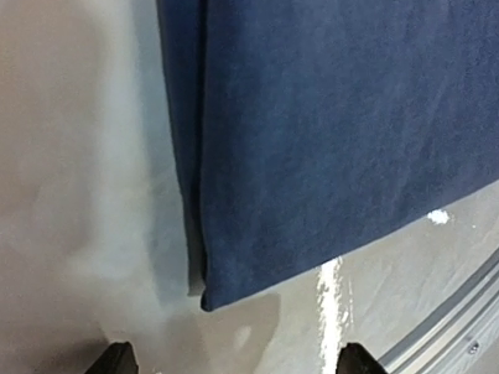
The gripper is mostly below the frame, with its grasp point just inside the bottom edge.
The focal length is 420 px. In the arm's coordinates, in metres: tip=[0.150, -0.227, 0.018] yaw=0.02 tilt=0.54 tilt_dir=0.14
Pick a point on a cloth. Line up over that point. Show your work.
Cloth: at (377, 19)
Spot straight below the gripper: (201, 322)
Gap right in the picture: about 0.047 m
Gap up in the picture: about 0.077 m
Picture right, in the arm's axes = (cos(yaw), sin(yaw)) = (cos(0.02), sin(0.02)) = (1.000, 0.020)
Picture up, in the arm's axes = (-sin(yaw), cos(yaw)) = (-0.020, 1.000)
Move = gap right * picture right + gap up * picture up = 0.047 * (1.000, 0.020) + 0.077 * (-0.020, 1.000) = (0.045, 0.078) m
New position = tip + move = (0.150, -0.227) + (0.045, 0.078) = (0.195, -0.149) m
Distance to move = sqrt(0.045^2 + 0.078^2) = 0.090 m
Lined up to begin with (within 0.02 m)? 0.090 >= 0.02, so no
